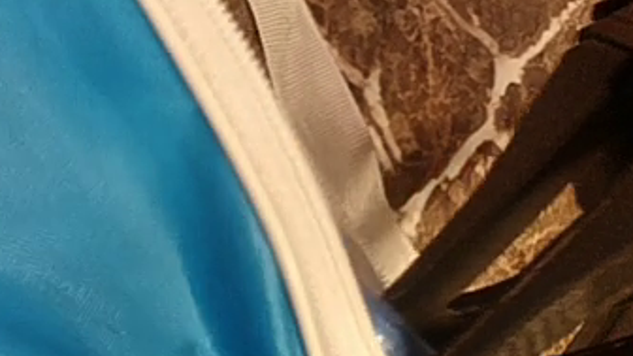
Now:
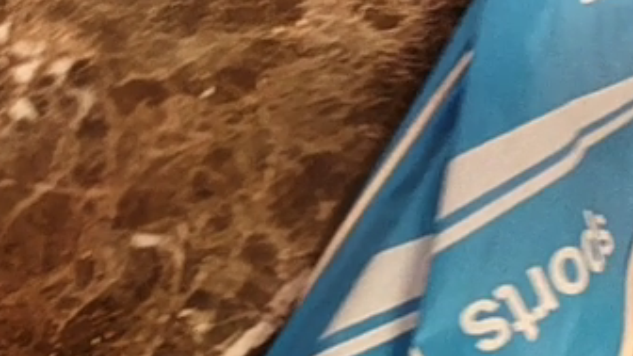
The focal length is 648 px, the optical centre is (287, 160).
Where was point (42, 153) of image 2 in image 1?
out of view
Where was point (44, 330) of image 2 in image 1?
out of view
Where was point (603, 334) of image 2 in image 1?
hidden
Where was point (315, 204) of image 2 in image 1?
out of view
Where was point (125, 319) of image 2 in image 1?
out of view
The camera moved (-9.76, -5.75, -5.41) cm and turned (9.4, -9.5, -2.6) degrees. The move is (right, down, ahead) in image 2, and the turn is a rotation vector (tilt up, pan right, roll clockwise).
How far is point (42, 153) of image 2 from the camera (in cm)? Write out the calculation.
Match in image 1: out of view, so can't triangulate
Estimated depth ≈ 16.3 cm
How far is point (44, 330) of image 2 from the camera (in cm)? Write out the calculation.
Match in image 1: out of view, so can't triangulate
Estimated depth ≈ 15.4 cm
